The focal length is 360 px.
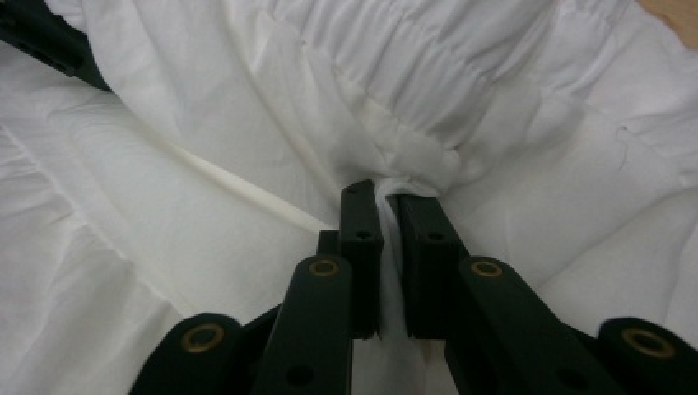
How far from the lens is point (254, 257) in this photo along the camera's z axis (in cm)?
11.6

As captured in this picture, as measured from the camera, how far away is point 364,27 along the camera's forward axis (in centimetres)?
10.3

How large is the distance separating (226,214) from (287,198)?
22 millimetres

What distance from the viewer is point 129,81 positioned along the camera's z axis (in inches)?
4.57

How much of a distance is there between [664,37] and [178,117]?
165mm

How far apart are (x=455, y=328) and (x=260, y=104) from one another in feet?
0.29

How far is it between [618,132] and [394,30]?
3.12 inches

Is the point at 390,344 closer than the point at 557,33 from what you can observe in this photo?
Yes

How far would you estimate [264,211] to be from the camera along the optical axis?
0.399 feet

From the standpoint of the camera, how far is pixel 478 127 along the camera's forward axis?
0.373ft

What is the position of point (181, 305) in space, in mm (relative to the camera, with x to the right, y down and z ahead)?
(-55, 36, 118)

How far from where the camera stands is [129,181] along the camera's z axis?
136mm

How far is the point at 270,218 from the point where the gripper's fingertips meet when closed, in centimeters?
3.6

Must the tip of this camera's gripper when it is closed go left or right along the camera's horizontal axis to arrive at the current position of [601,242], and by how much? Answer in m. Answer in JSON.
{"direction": "right", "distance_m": 0.062}

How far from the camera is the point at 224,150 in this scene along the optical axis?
0.12m

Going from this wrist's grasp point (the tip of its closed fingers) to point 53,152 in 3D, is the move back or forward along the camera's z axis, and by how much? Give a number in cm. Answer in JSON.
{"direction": "forward", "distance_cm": 3.6}

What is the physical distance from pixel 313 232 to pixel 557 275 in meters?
0.07

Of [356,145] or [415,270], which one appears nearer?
[415,270]

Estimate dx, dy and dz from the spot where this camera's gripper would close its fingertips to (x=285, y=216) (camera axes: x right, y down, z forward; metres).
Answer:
(-0.030, 0.000, 0.006)

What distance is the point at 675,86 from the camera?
0.367 feet

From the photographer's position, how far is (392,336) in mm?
84

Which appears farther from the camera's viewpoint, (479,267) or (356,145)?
(356,145)

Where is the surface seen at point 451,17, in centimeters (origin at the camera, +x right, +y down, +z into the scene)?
(2.9, -5.1, 10.1)

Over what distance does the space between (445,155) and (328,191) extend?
0.125 feet

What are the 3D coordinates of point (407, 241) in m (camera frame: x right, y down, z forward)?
(0.014, 0.010, 0.085)
